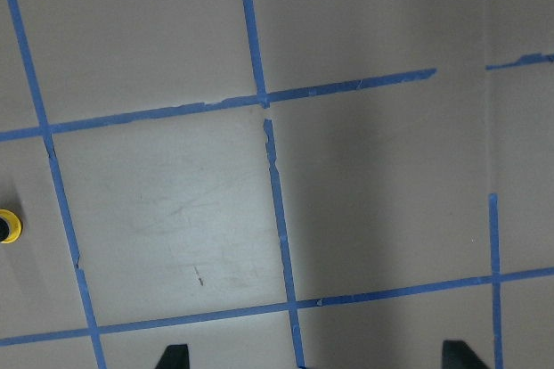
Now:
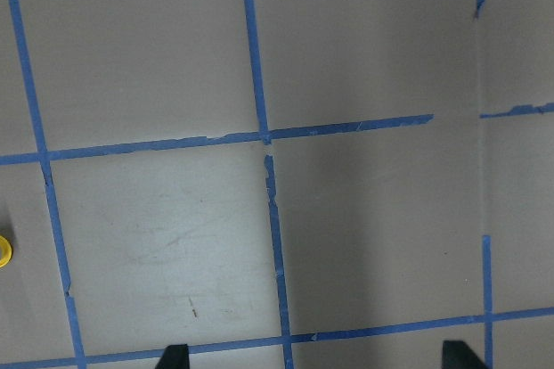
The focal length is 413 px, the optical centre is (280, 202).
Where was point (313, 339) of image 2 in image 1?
[319, 304]
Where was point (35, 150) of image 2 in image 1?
[36, 124]
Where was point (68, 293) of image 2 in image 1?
[77, 266]
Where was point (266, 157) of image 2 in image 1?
[265, 121]
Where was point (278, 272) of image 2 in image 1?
[281, 238]
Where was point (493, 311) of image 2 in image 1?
[501, 272]
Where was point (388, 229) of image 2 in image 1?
[393, 190]
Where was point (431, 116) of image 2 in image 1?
[435, 70]
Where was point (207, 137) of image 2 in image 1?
[205, 103]
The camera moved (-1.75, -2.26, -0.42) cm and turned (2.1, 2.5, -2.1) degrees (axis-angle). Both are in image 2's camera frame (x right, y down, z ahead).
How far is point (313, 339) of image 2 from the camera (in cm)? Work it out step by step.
Same point in image 1: (319, 304)
Lens distortion: small
With the camera's turn undone = (319, 304) rotated by (-2.1, -2.5, 2.1) degrees = (297, 321)
Parallax in y = 321 - 339 = -18 px
Pixels from centre = 321 - 202 = 119 px
Depth = (focal length * move down - pixels from centre * move ahead) / parallax = (413 * (-2.26) - 119 * (-0.42)) / (-18) = (-933.38 - (-49.98)) / (-18) = -883.4 / (-18) = 49.1 cm
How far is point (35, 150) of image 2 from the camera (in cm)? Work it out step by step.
Same point in image 1: (36, 124)
Lens distortion: small
With the camera's turn undone = (36, 124) rotated by (-2.1, -2.5, 2.1) degrees = (16, 128)
Parallax in y = 128 - 150 = -22 px
Pixels from centre = 128 - 202 = -74 px
Depth = (focal length * move down - pixels from centre * move ahead) / parallax = (413 * (-2.26) - (-74) * (-0.42)) / (-22) = (-933.38 - 31.08) / (-22) = -964.46 / (-22) = 43.8 cm
